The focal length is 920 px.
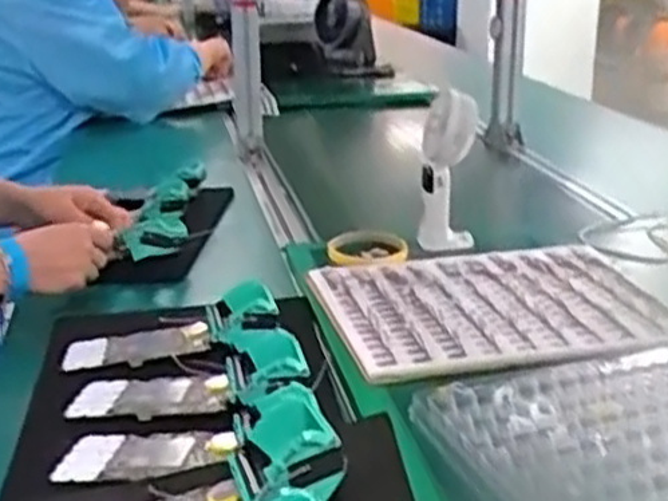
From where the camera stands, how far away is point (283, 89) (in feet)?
8.407

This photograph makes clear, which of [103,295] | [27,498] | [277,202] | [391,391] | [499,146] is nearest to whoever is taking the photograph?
[27,498]

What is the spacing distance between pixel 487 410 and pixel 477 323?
17.5cm

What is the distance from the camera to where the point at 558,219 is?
5.709 ft

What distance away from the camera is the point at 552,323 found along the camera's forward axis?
879 mm

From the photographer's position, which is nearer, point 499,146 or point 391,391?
point 391,391

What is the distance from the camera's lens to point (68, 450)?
2.278 feet

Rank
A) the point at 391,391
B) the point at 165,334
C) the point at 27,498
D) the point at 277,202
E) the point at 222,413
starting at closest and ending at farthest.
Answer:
the point at 27,498 < the point at 222,413 < the point at 391,391 < the point at 165,334 < the point at 277,202

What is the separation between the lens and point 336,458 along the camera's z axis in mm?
500

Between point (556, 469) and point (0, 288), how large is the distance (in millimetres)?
601

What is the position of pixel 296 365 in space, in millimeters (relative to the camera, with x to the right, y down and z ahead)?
(-29, 90, 721)

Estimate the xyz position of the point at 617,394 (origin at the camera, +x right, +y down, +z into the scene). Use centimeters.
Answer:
(22.0, 11.2, 72.3)

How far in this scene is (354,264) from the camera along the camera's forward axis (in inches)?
40.93

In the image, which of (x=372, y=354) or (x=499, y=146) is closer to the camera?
(x=372, y=354)

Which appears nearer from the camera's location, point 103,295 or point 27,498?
point 27,498

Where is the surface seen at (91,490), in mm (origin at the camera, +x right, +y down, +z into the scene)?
(-171, 169, 642)

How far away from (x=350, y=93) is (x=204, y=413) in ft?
7.381

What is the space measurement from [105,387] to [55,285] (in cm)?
31.0

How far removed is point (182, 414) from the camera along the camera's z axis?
2.402 feet

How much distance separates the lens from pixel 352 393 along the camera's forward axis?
2.619ft

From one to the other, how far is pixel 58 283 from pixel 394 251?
399 millimetres

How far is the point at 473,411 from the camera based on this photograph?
704mm

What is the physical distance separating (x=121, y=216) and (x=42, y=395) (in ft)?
1.363
